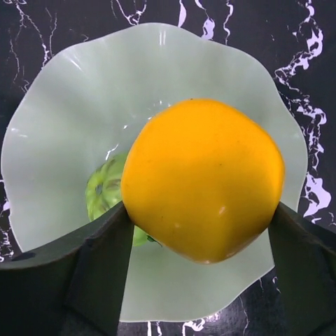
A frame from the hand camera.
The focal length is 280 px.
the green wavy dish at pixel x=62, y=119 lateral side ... left
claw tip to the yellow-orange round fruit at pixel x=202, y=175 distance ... 35mm
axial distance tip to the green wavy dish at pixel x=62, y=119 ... 90mm
